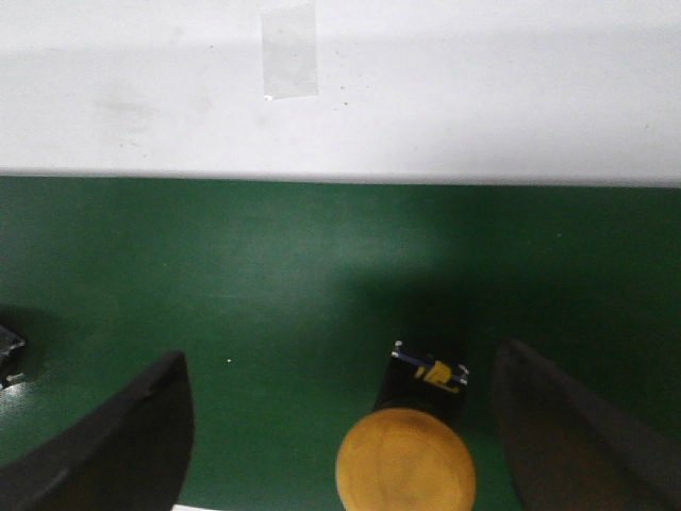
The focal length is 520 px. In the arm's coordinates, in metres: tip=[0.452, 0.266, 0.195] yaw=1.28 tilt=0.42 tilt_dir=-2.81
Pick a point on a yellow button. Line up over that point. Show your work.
Yellow button: pixel (402, 462)
Going straight down, the gripper lands at: (411, 315)
Offset right in the picture ~ 0.006 m
Offset up in the picture ~ -0.030 m
Picture right, in the arm's axes = (cos(yaw), sin(yaw)) = (cos(1.28), sin(1.28)) = (0.287, 0.958)
Picture up, in the arm's axes = (-sin(yaw), cos(yaw)) = (-0.958, 0.287)
Move = offset right * picture right + offset up * picture up = 0.006 * (0.287, 0.958) + (-0.030) * (-0.958, 0.287) = (0.030, -0.003) m
Goal = tip + move = (0.452, 0.266) + (0.030, -0.003) = (0.482, 0.263) m
Distance to move = sqrt(0.030**2 + (-0.003)**2) = 0.030 m
Lined up before the move (within 0.02 m)? 0.030 >= 0.02, so no
